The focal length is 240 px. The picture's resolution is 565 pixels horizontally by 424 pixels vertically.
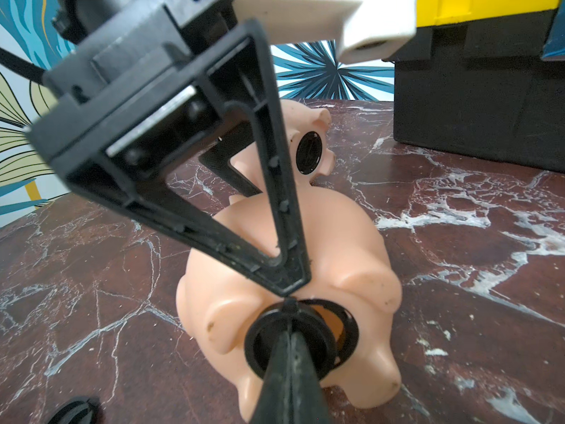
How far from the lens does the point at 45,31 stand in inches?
17.34

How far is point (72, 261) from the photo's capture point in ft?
1.000

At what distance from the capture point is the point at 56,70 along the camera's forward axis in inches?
2.84

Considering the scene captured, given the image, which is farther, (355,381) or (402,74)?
(402,74)

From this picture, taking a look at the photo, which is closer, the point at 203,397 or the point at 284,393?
the point at 284,393

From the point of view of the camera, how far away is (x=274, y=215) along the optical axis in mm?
80

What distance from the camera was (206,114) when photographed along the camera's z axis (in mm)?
66

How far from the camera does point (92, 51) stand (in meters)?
0.072

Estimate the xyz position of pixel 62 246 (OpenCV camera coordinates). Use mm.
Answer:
(-301, 44, 335)

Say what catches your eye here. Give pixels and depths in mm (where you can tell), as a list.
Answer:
- peach-pink piggy bank (340, 230): 111 mm
- black round plug (267, 348)
- pale pink piggy bank (317, 121): 251 mm

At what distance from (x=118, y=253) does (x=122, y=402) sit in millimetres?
172

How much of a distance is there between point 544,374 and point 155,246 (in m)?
0.339

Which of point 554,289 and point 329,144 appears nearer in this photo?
point 554,289

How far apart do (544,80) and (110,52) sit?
308 millimetres

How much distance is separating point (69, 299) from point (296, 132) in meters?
0.285

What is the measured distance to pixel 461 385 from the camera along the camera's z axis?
0.132 metres

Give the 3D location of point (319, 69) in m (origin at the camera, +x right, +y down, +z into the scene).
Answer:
(0.091, -0.323, 0.572)

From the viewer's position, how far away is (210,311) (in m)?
0.093
